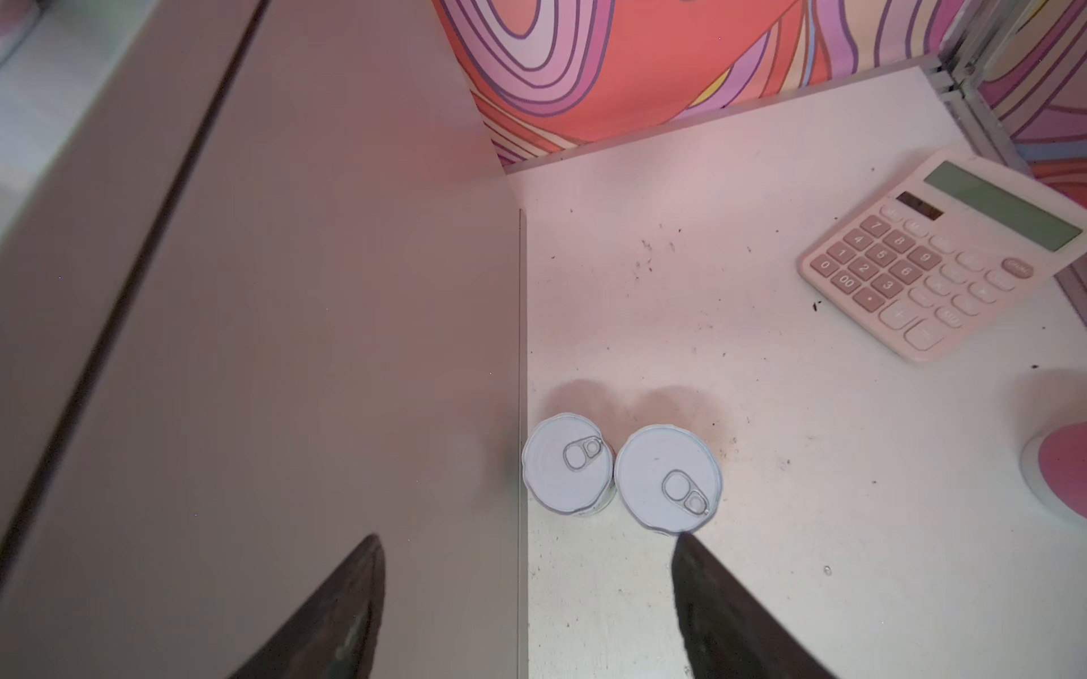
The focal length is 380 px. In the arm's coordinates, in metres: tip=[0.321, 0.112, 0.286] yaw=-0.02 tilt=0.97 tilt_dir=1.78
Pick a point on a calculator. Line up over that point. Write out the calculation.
Calculator: at (957, 244)
Where the gripper would land: (618, 546)
Error right in the image ~ 0.299 m
Error up in the image ~ 0.207 m
Image right, in the arm's axes = (cos(yaw), sin(yaw)) = (cos(-0.02), sin(-0.02)) = (1.000, -0.020)
Image up, in the arm's axes = (-sin(yaw), cos(yaw)) = (0.020, 1.000)
Move = error right * image right + error up * image up = 0.299 * (1.000, -0.020) + 0.207 * (0.020, 1.000) = (0.303, 0.201) m
Goal = tip + move = (0.321, 0.112) + (0.303, 0.201) = (0.624, 0.313) m
Distance to move = sqrt(0.303**2 + 0.201**2) = 0.364 m
Lined up before the move (within 0.02 m)? 0.364 >= 0.02, so no
